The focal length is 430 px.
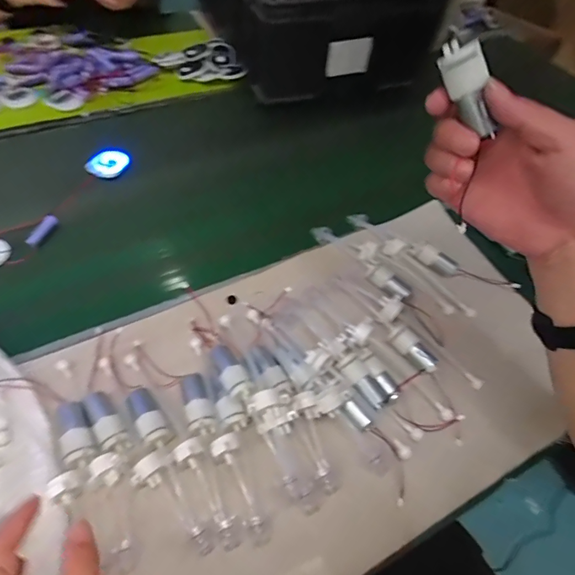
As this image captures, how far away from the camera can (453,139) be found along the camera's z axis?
0.980ft

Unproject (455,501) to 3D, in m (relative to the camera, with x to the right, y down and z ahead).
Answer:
(0.168, 0.214, 0.426)

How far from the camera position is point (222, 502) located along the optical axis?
0.387 m

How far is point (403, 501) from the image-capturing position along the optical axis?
1.319 feet

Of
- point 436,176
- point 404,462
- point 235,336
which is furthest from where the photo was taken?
point 235,336

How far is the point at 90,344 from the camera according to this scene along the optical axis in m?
0.467

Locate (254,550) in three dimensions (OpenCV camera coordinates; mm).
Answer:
(-29, 231, 374)

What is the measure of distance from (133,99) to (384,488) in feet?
2.405

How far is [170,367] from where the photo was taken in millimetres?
464

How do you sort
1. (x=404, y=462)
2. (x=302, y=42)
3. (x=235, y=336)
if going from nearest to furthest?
(x=404, y=462) < (x=235, y=336) < (x=302, y=42)

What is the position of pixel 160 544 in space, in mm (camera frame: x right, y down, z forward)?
(-110, 223, 371)

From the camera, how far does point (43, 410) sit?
0.419 metres

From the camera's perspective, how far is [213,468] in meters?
0.403

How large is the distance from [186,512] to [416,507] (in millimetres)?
219

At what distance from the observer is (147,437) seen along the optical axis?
0.406m

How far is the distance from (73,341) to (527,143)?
46.5cm

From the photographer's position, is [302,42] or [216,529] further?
[302,42]

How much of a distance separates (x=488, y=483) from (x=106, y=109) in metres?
0.789

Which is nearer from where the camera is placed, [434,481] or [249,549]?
[249,549]

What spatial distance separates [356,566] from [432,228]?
1.274 ft

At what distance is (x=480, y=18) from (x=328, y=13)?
550 millimetres

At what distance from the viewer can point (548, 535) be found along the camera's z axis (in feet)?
1.855

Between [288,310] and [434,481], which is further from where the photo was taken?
[288,310]
